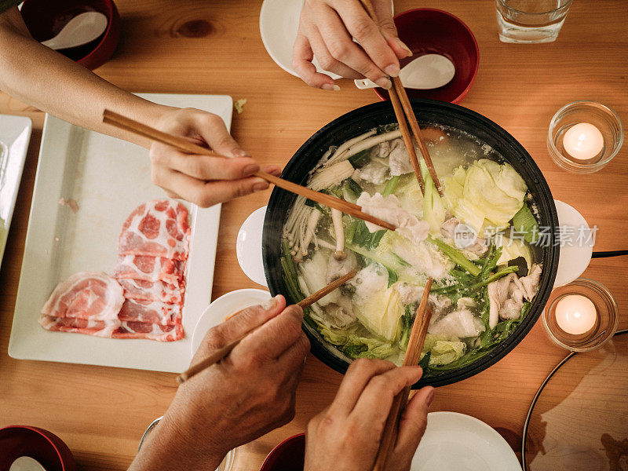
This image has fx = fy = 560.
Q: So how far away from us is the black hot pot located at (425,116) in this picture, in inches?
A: 18.8 inches
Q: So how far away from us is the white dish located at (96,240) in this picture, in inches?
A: 23.2 inches
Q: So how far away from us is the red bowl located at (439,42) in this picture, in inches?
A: 20.8 inches
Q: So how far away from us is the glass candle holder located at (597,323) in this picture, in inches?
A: 19.5 inches
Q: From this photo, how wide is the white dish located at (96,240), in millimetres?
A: 195 millimetres
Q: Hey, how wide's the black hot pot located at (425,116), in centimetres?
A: 23.5 centimetres
